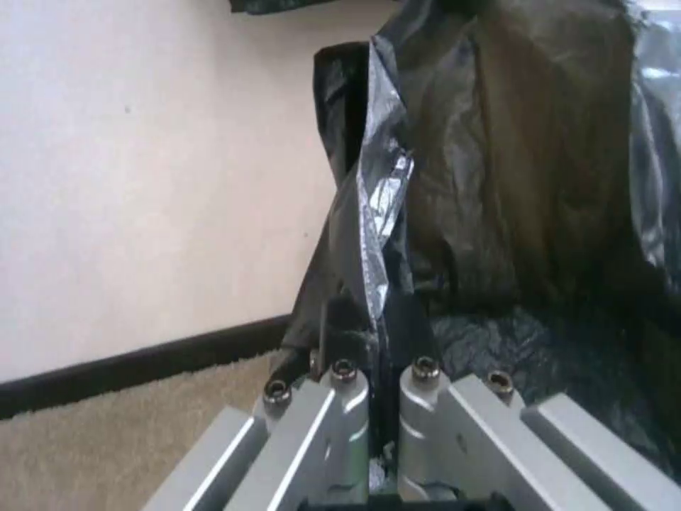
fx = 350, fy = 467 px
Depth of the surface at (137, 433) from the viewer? roughly 48.3 cm
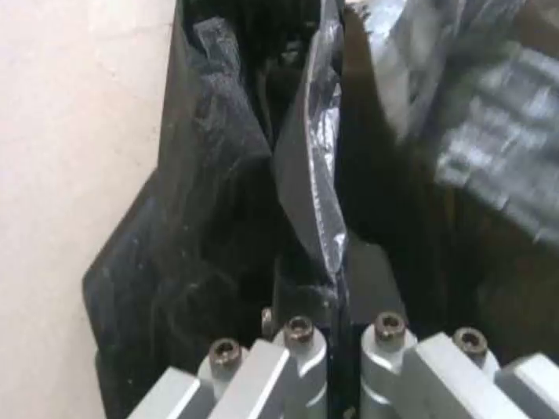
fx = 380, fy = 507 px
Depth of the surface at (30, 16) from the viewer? roughly 26.8 cm
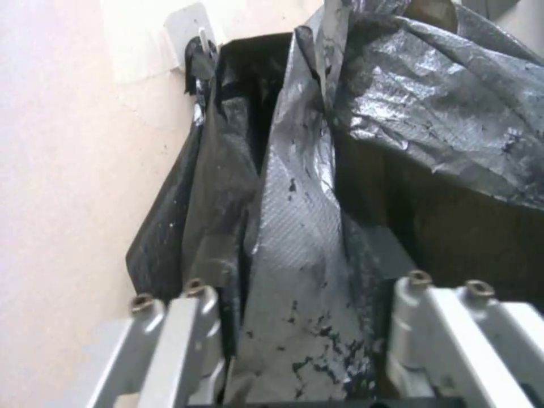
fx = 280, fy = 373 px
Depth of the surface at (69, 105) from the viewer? roughly 27.9 cm
